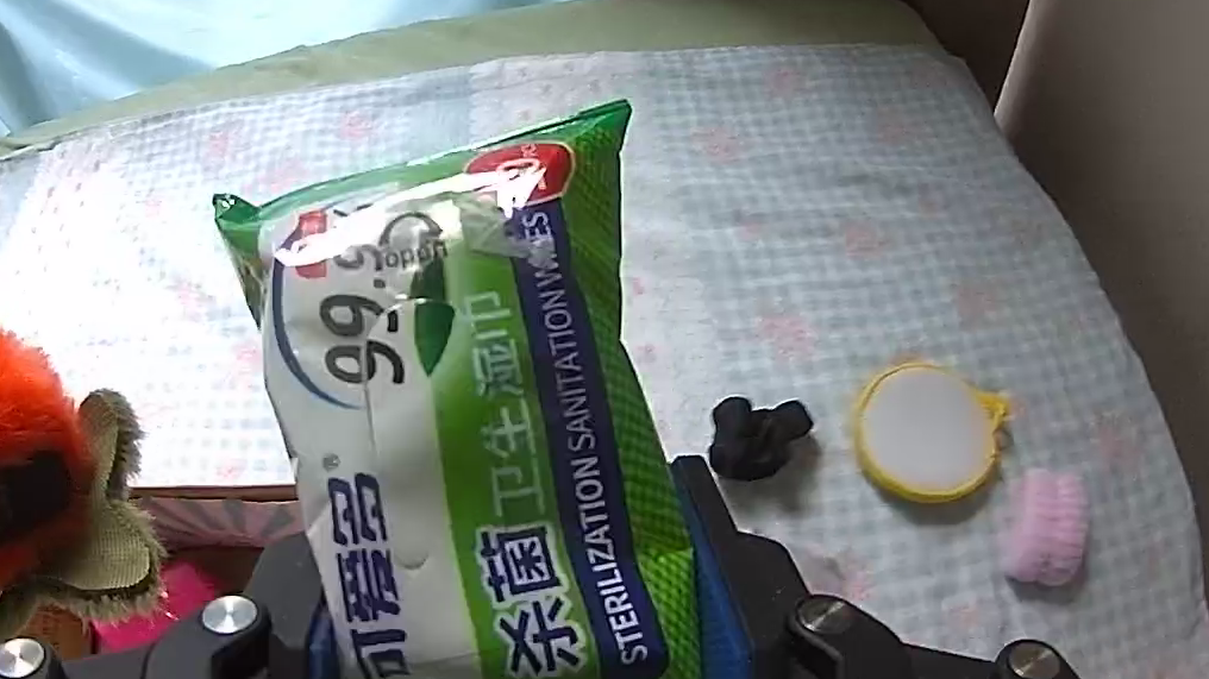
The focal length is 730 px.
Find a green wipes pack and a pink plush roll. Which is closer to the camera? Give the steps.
Green wipes pack: pixel (489, 505), depth ~ 8.8 cm
Pink plush roll: pixel (1044, 544), depth ~ 36.5 cm
Depths: 8.8 < 36.5
Closer to the camera: green wipes pack
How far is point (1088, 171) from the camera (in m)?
0.67
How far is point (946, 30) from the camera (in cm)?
79.3
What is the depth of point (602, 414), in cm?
9.4
